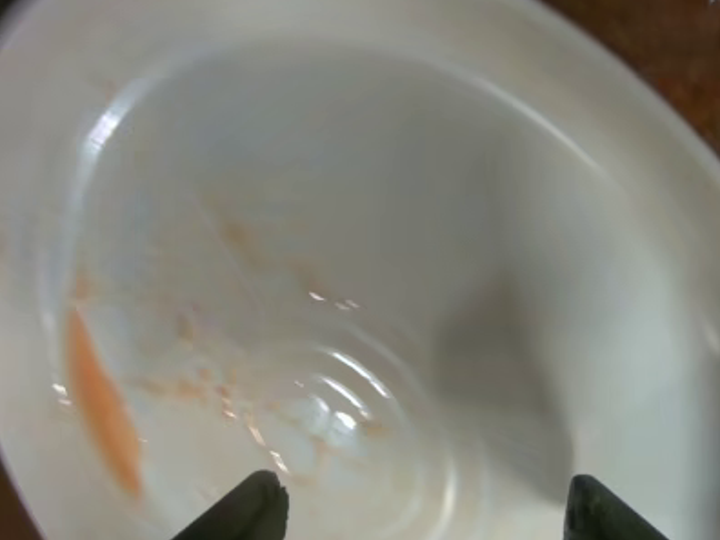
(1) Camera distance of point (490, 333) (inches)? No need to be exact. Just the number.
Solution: 5
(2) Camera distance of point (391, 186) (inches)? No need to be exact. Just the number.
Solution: 5
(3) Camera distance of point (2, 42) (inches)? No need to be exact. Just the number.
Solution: 6
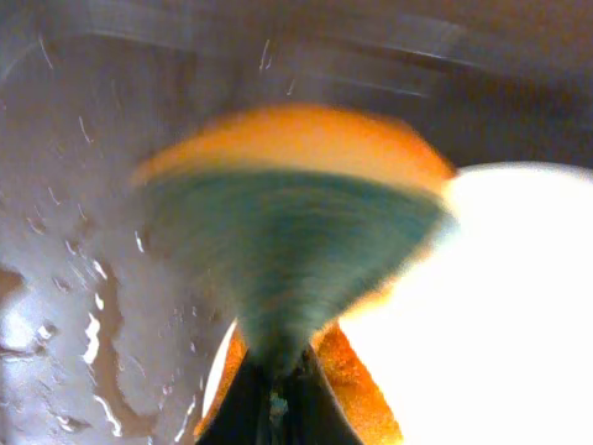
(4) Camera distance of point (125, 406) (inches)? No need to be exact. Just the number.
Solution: 6
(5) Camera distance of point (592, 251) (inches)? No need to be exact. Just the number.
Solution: 6
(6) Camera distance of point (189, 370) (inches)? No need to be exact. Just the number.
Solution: 6
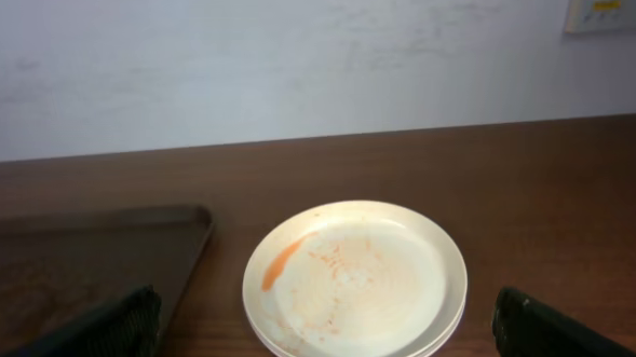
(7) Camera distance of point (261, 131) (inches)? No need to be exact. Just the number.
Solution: 25
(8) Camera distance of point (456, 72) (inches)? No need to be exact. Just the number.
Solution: 22
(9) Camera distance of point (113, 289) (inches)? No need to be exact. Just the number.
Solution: 14
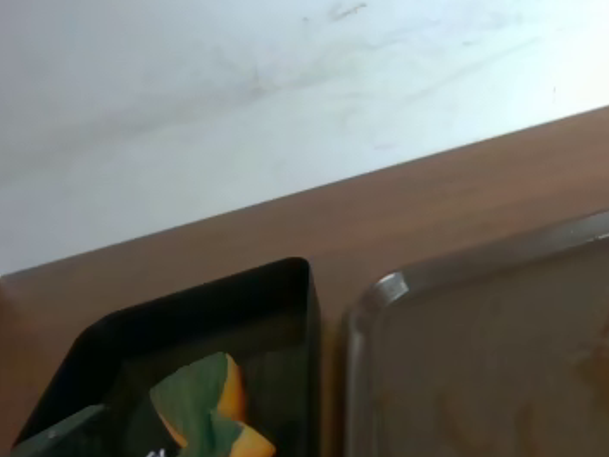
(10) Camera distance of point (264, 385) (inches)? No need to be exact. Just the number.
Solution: 15
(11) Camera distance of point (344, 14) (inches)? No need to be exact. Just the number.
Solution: 21
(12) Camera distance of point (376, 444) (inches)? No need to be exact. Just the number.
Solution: 12
